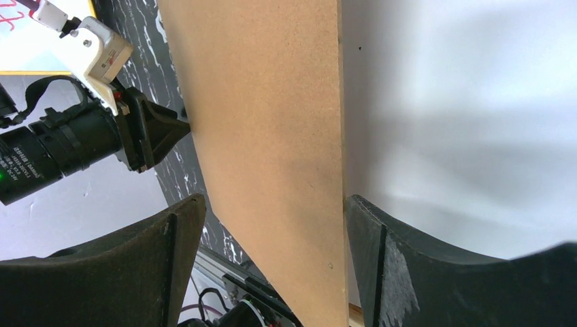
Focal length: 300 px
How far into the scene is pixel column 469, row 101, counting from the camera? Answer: 15.1 centimetres.
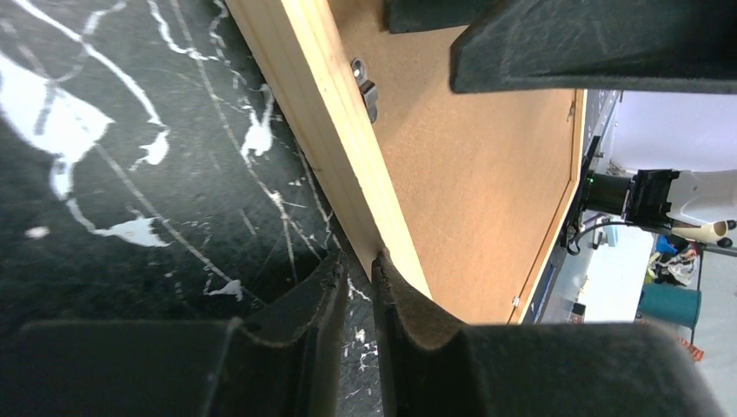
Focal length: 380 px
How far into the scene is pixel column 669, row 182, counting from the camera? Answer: 50.5 centimetres.
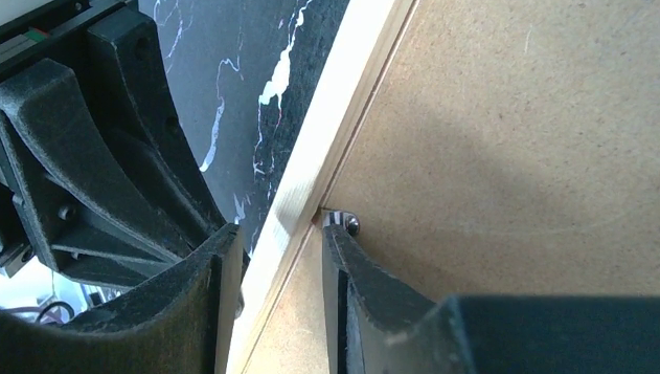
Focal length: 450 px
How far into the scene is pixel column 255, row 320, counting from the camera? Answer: 19.7 centimetres.
